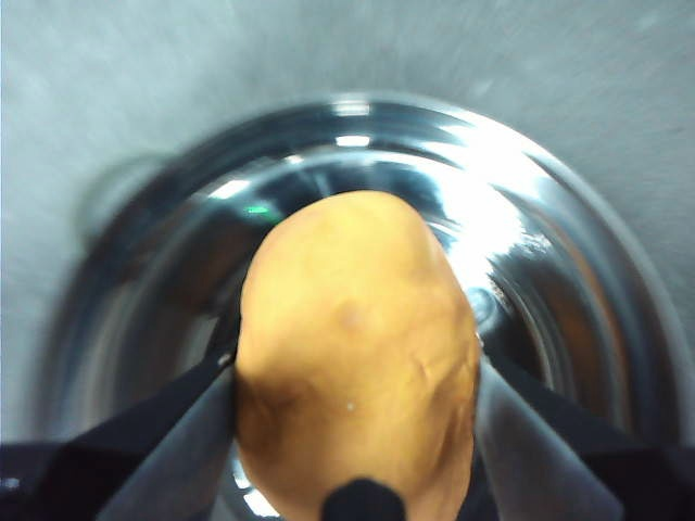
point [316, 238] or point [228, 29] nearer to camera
point [316, 238]
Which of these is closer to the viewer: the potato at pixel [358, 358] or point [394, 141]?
the potato at pixel [358, 358]
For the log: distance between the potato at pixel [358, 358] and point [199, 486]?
43 mm
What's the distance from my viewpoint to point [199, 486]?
101 mm
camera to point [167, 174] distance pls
225 mm
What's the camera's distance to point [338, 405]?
95 mm
